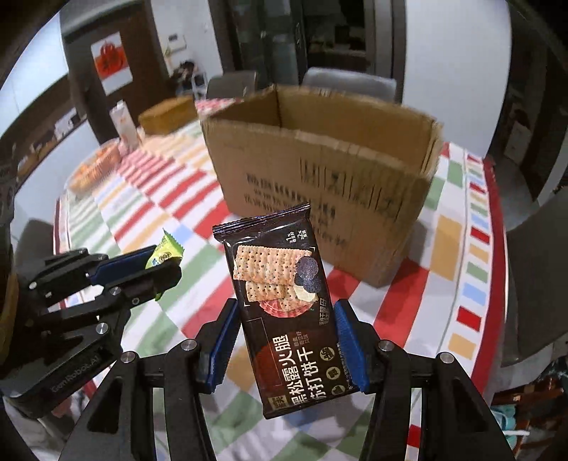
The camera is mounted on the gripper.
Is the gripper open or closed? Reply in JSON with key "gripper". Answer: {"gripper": "closed on a packet"}
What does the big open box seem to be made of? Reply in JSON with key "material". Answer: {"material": "cardboard"}
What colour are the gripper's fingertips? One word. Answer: Blue
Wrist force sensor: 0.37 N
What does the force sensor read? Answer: 0.37 N
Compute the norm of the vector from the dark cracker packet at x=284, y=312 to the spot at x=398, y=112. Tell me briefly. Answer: Roughly 246 millimeters in a straight line.
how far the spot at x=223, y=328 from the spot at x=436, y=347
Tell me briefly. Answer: Best guess: 226 millimeters.
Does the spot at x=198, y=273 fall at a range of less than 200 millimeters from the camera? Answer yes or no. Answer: no
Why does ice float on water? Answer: Ice floats because it is less dense than liquid water.
